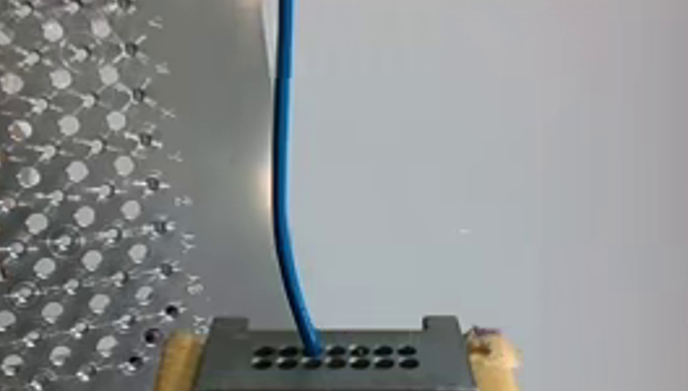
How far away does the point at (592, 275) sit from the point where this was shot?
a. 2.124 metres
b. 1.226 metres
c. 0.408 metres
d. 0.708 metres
b
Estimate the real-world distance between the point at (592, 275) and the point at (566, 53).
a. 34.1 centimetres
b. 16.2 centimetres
a
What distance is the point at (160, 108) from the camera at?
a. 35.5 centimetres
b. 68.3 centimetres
a
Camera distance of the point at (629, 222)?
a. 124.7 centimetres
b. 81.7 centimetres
a
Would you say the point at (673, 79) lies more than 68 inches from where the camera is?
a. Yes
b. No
b
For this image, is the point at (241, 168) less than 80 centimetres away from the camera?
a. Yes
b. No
a
